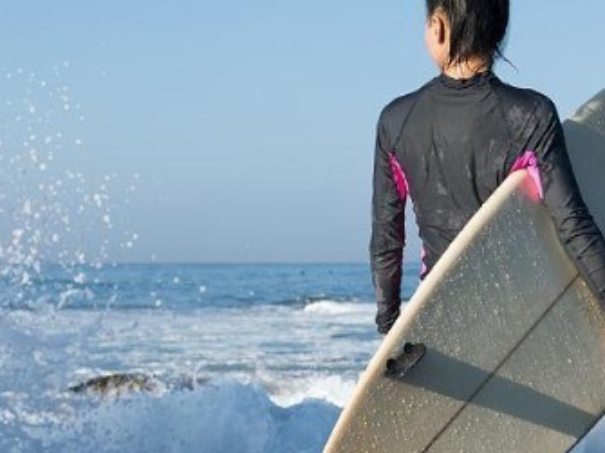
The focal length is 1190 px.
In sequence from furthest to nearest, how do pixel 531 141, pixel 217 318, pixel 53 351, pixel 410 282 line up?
pixel 410 282 > pixel 217 318 > pixel 53 351 > pixel 531 141

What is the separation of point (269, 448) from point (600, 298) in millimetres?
6406

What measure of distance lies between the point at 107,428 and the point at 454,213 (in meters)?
5.90

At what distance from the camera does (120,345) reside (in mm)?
24823

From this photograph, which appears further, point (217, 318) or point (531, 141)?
point (217, 318)

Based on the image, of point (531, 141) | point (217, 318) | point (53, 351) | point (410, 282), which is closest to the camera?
point (531, 141)

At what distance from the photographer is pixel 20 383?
8.16 metres

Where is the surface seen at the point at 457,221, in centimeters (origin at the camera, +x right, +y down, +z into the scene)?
(50, -2, 380)

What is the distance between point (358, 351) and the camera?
22414 millimetres

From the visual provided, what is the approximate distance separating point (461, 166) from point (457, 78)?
27 centimetres

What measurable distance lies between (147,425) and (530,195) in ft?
20.0

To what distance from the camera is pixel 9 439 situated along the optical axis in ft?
25.3

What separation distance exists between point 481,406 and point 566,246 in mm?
591

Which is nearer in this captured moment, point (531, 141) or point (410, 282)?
point (531, 141)

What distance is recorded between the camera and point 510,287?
3734mm

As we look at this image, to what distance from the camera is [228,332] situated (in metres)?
28.6

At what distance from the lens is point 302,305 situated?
1618 inches

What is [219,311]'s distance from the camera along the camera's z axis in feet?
127

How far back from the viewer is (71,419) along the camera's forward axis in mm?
8803

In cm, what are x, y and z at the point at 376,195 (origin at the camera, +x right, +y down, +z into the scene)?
(25, -10, 392)

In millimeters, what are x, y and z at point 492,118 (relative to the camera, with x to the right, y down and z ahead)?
(581, -331, 3619)

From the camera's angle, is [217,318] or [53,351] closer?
[53,351]

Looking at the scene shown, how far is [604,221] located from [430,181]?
0.70m
